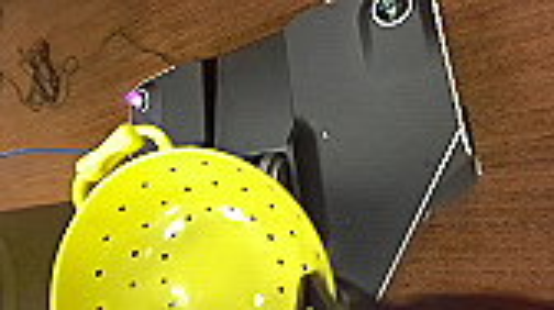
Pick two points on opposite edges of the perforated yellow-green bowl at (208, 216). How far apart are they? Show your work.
Actual span ~ 10.8 cm
Edges: (74, 216), (305, 216)
Apparent span = 305 - 74 = 231 px
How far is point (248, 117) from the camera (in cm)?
58.7
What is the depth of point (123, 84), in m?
1.090
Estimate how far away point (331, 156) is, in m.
0.450
